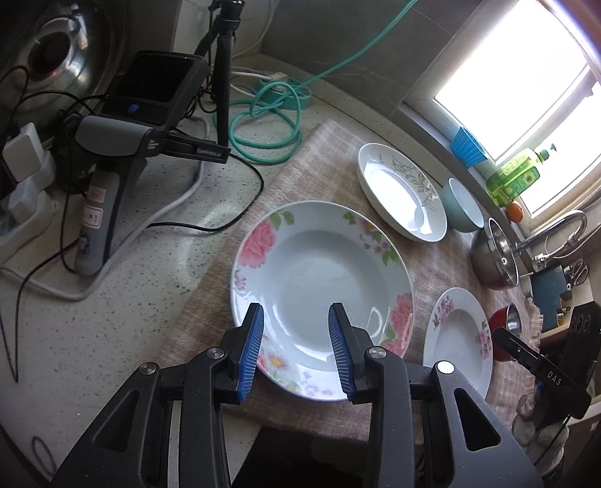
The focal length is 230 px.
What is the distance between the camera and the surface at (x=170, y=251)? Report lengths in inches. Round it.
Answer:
Around 8 inches.
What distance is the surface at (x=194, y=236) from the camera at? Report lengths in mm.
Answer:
The surface at (x=194, y=236) sits about 223 millimetres away.
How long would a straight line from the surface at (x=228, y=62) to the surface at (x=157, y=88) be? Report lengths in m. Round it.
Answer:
approx 0.11 metres
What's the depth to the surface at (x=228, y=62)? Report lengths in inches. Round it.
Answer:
The camera is 8 inches from the surface at (x=228, y=62).
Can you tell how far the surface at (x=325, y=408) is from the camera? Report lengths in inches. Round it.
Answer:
Around 7 inches.
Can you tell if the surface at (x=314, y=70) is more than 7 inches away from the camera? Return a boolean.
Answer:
true
